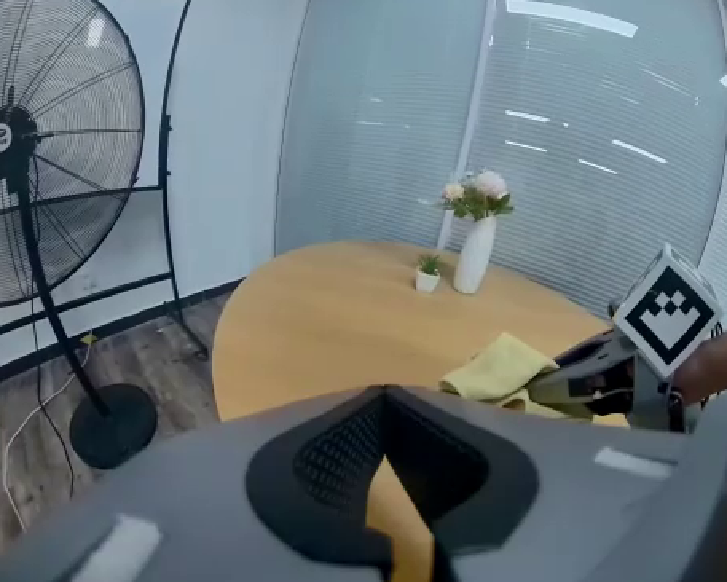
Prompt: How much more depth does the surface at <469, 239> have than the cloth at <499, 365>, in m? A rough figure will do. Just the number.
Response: 0.31

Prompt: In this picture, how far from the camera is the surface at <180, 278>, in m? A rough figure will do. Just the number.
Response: 1.31

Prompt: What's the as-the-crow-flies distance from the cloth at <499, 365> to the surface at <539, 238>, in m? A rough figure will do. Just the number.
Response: 0.83

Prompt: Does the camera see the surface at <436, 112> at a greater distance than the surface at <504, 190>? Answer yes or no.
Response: Yes

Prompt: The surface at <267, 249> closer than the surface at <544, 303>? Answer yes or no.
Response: No

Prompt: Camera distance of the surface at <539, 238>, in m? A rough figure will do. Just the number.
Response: 0.78

